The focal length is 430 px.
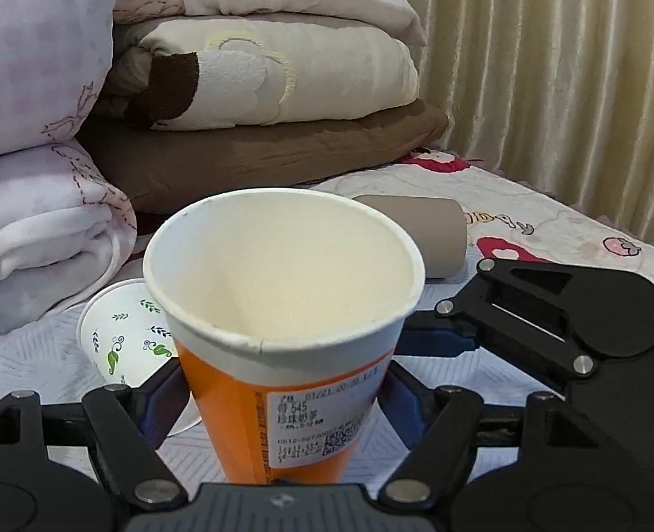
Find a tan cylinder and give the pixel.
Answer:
(418,235)

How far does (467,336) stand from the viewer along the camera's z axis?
15.6cm

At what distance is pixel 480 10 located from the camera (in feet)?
3.289

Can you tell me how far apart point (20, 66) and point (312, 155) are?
43.4 centimetres

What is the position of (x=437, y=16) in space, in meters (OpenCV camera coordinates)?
(0.346, -0.732, 1.086)

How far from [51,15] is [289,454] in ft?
1.089

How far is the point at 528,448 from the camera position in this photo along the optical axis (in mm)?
72

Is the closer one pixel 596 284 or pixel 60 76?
pixel 596 284

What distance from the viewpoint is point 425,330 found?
6.33 inches

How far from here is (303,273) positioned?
152 millimetres

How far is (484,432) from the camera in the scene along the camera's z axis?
9.0cm

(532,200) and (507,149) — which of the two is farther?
(507,149)

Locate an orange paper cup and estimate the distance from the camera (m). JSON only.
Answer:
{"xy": [283, 372], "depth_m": 0.096}

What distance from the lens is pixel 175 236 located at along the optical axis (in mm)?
123

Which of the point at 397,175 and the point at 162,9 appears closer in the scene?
the point at 162,9

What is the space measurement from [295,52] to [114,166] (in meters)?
0.278

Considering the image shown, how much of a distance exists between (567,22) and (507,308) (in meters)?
1.030

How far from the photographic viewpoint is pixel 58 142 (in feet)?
1.106

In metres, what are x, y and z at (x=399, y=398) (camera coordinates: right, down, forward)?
(0.021, 0.038, 0.118)
